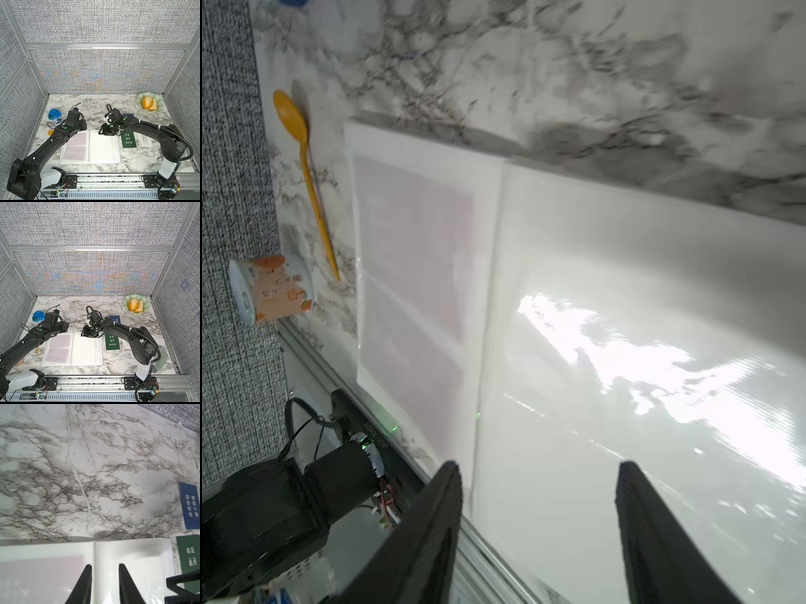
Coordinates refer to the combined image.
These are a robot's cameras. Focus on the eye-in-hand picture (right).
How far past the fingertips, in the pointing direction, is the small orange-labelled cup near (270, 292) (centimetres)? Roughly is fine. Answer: Approx. 28 cm
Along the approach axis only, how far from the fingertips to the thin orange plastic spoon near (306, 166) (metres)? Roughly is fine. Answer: Approx. 0.31 m
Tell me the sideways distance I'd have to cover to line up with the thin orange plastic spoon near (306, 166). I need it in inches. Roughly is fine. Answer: Left by 10 in
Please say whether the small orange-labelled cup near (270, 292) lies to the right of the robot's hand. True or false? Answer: False
